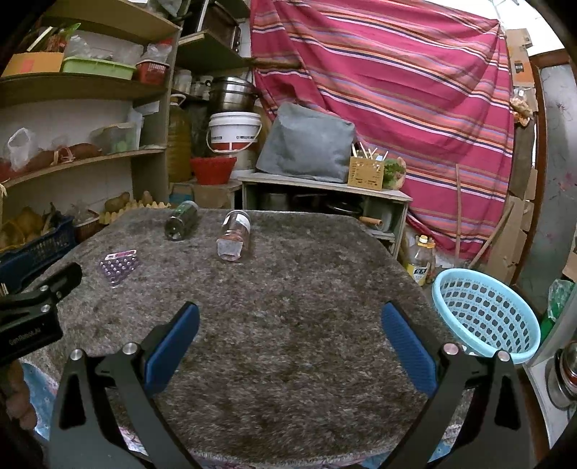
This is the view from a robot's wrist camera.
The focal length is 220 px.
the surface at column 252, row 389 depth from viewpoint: 157mm
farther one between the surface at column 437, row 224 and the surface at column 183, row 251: The surface at column 437, row 224
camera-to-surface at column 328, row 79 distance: 1055mm
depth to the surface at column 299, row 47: 982mm
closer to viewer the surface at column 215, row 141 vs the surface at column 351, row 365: The surface at column 351, row 365
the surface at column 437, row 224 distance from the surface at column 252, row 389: 1485mm
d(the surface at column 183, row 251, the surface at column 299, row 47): 1344mm
